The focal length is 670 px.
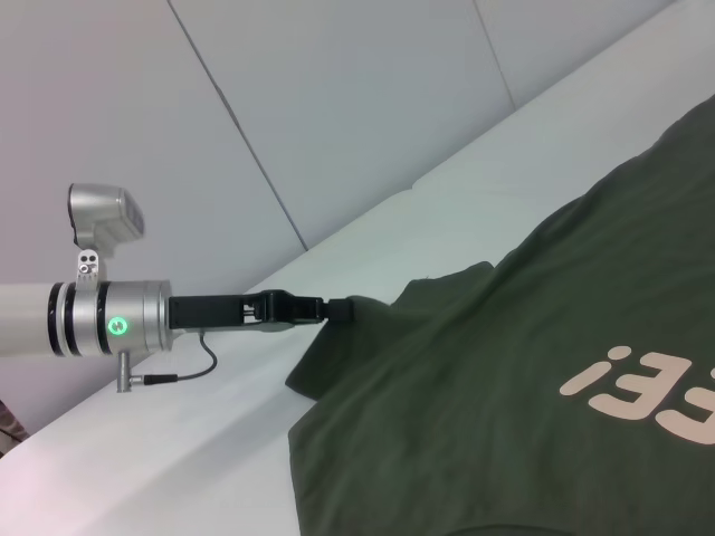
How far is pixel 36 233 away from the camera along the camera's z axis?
75.5cm

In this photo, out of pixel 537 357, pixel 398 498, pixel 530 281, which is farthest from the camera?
pixel 530 281

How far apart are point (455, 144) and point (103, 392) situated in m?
0.573

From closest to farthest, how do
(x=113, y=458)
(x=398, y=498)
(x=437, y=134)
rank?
(x=398, y=498)
(x=113, y=458)
(x=437, y=134)

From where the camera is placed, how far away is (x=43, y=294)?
1.496 ft

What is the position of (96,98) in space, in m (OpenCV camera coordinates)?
(-0.297, -0.191, 0.760)

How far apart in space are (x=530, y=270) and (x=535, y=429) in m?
0.188

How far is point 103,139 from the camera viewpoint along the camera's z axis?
0.771 m

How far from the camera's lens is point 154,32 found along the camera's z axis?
2.546ft

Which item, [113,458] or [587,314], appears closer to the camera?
[587,314]

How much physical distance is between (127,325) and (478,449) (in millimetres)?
248

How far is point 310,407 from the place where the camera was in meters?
0.529

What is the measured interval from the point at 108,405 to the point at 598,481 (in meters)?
0.572

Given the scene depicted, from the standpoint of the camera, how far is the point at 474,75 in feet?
3.194

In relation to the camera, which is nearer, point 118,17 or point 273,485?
point 273,485

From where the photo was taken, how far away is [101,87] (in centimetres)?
76.1

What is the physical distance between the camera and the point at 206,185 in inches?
32.79

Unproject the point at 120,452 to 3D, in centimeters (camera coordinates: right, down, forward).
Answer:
(-22.2, 16.6, 62.1)

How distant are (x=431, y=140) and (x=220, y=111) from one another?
30.2 cm

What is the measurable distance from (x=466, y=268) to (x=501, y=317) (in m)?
0.124

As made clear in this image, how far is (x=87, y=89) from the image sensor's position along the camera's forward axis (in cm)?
75.5

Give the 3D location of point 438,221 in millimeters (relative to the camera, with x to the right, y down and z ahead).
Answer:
(83, -55, 754)

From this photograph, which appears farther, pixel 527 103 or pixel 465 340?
pixel 527 103
